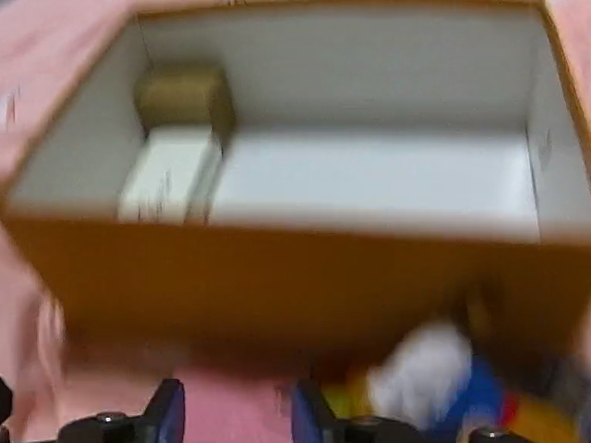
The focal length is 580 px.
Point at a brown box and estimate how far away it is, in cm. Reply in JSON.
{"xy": [183, 98], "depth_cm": 40.5}
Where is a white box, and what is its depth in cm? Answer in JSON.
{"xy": [170, 175], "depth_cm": 39.8}
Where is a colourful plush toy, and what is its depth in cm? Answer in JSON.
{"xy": [470, 401], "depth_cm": 21.8}
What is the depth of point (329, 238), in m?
0.22
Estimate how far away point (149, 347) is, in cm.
34.5
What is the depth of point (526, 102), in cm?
36.9
